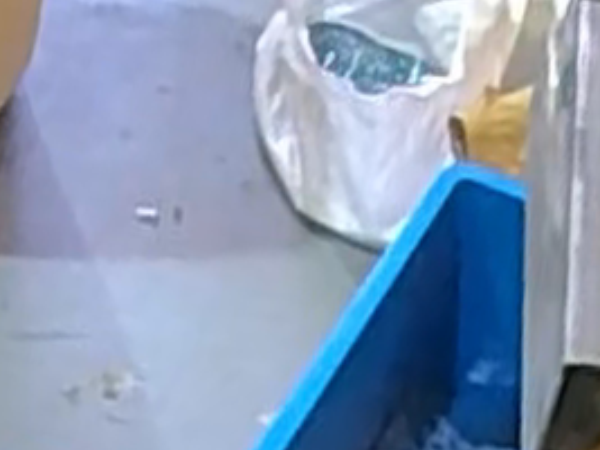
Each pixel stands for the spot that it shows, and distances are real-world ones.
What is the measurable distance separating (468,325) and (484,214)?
0.107 metres

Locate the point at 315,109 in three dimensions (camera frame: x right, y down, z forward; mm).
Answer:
(16, -120, 1792)

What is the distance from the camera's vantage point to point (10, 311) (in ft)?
5.296

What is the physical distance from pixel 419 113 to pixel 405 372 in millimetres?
484

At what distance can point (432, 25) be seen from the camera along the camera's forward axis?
1.968 metres

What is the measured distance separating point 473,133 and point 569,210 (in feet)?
4.080

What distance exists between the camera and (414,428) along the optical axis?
128.7 cm

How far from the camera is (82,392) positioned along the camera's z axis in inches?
61.45

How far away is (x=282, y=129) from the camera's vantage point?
6.085ft

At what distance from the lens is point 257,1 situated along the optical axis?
6.836 ft

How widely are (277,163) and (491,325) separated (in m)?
0.575

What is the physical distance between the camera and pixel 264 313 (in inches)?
64.92

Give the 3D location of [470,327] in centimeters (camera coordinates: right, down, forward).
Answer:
(12.6, 7.6, 127.5)

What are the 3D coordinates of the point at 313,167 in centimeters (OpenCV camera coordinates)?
(1.4, -5.8, 176.7)

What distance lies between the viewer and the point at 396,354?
4.101 ft

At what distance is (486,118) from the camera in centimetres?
174.4
